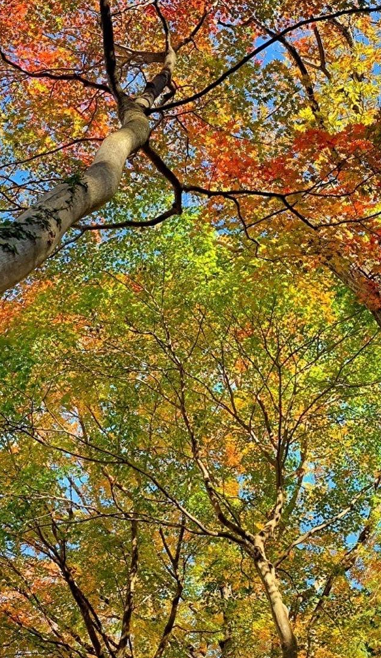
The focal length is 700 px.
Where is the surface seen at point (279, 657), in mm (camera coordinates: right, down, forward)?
(1419, 5238, 11242)

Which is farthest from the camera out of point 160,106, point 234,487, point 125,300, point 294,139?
point 234,487

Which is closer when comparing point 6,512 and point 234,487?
point 6,512

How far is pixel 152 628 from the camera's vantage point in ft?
44.4

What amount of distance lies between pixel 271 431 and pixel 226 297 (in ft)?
7.90

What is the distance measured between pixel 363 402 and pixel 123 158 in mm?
6913

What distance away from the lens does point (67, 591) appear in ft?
44.6

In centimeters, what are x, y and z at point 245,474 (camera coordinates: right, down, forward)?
(89, 236, 1138)

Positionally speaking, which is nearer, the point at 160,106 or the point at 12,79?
the point at 160,106

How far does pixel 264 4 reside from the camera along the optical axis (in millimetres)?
8133

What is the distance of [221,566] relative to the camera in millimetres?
11207

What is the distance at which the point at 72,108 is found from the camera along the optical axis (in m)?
9.84

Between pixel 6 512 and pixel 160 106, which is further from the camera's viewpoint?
pixel 6 512

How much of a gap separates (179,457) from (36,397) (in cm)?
223

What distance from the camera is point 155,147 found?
31.7 ft

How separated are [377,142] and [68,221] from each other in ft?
10.7

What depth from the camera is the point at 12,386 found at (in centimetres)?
854

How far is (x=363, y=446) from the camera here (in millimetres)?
11553

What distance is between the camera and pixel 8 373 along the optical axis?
8361mm

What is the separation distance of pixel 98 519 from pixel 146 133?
7.50 metres

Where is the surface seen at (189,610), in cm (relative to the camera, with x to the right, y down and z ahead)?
(-2, 534, 1335)

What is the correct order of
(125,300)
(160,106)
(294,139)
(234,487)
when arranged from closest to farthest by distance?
(160,106), (294,139), (125,300), (234,487)

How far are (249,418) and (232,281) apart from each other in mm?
2228
